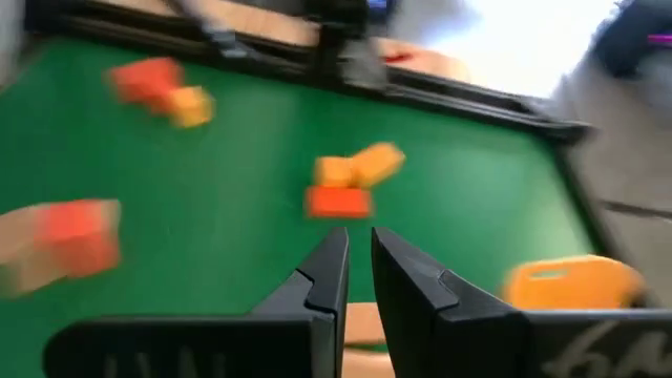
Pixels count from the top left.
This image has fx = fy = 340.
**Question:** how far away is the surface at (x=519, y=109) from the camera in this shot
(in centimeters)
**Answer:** I'd estimate 54.4 cm.

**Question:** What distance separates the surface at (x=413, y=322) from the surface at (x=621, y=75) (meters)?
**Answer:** Approximately 3.701 m.

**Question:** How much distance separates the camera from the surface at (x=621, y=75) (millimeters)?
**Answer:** Depth: 2776 mm.

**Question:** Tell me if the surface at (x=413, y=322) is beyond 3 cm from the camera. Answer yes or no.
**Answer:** Yes.

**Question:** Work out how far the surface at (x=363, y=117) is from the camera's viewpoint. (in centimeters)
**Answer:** The camera is 46.3 cm from the surface at (x=363, y=117).

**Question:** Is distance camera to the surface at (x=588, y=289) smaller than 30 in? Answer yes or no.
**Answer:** Yes.

